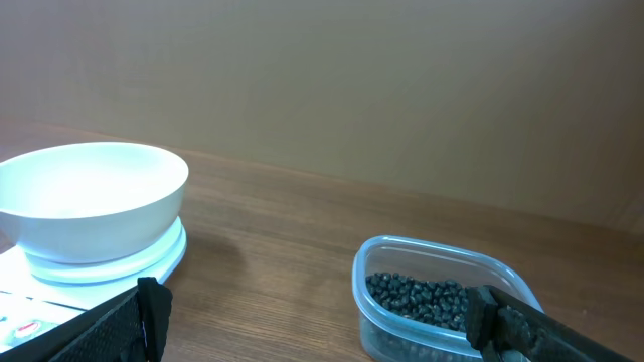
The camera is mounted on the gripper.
Is the white bowl located at (93, 194) less than 0.2 m away from the gripper tips or not? No
How much approach distance remains between the fingertips and the white scale located at (76, 286) in m? 0.149 m
How far does the white scale located at (76, 286) sit to either side of the jaws in m? Left 0.216 m
